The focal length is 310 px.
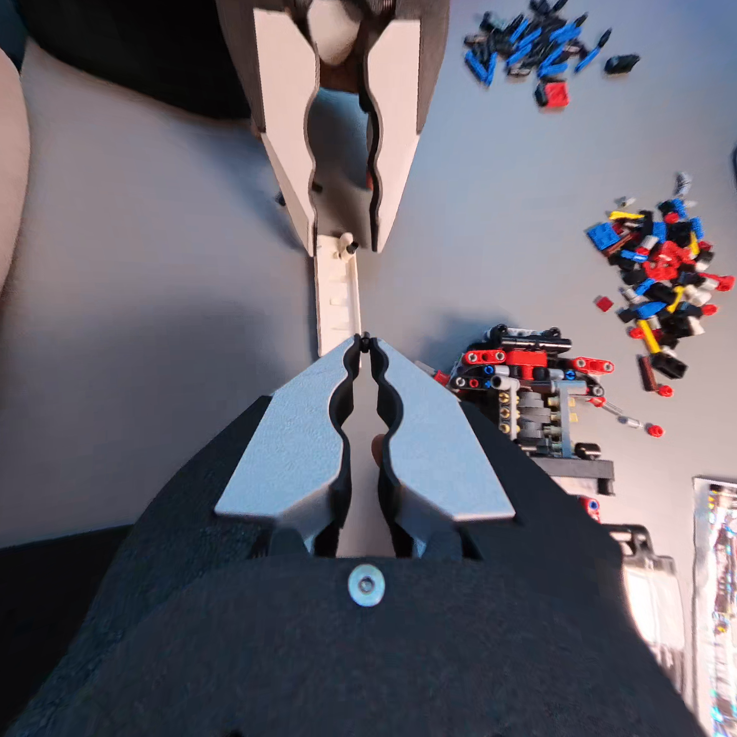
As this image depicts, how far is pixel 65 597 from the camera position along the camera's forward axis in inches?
6.04

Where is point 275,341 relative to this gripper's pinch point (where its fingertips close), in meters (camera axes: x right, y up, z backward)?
(-0.060, 0.003, -0.046)

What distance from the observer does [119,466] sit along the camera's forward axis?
0.182 meters

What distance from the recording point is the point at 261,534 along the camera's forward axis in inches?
2.37

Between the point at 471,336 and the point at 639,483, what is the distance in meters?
0.142

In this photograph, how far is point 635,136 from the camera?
238mm

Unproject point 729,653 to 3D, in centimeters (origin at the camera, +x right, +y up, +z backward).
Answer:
(21.3, -16.8, -18.2)

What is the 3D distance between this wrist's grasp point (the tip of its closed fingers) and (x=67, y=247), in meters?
0.208

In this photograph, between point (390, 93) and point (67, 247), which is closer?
point (390, 93)

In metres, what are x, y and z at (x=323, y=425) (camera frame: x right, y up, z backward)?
(-0.013, -0.016, -0.085)

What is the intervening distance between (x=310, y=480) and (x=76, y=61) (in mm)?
331

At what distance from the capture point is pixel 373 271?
0.210 meters

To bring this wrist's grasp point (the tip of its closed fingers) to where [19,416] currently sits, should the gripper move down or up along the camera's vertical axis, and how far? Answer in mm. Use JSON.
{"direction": "down", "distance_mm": 43}

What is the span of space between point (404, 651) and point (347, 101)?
0.301 metres

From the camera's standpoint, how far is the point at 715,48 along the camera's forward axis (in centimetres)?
25.6

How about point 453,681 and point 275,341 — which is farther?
point 275,341

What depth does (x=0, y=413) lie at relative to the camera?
18.2 centimetres

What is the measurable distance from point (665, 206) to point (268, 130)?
27.8 centimetres

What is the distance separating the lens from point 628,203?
0.734 feet

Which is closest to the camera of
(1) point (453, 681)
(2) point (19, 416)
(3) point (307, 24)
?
(1) point (453, 681)

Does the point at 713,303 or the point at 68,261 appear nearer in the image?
the point at 68,261

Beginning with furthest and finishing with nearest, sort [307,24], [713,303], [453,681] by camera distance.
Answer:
[713,303], [307,24], [453,681]

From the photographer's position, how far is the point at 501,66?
0.791ft

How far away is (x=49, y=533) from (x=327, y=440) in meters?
0.208

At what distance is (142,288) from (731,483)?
40.2 centimetres

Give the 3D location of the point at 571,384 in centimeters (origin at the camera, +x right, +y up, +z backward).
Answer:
(10.9, -0.9, -16.7)

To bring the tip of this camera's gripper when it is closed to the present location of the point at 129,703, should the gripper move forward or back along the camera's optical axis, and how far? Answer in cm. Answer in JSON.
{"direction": "back", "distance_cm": 11.4}
